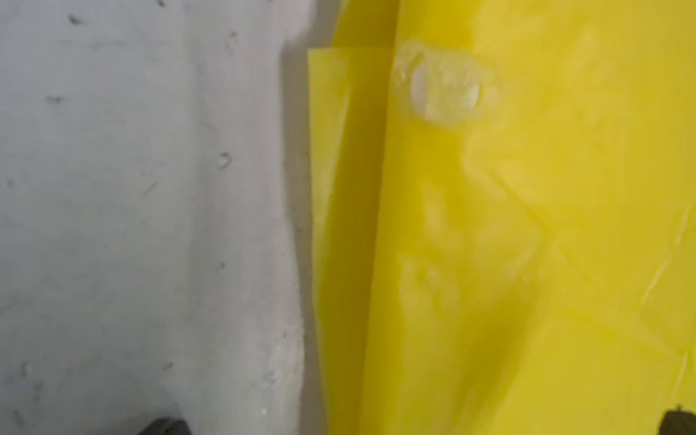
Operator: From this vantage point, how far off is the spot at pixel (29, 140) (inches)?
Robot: 3.2
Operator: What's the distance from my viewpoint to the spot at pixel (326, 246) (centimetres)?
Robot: 10.5
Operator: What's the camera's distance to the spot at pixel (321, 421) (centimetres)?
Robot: 12.1
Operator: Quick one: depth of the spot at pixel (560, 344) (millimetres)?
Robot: 127
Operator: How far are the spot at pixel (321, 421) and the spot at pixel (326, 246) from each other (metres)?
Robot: 0.040
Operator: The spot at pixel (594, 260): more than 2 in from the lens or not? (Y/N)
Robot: Y
